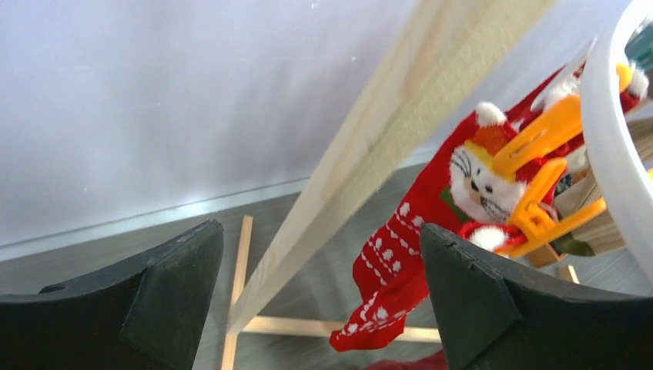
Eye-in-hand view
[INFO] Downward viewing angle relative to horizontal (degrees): 53
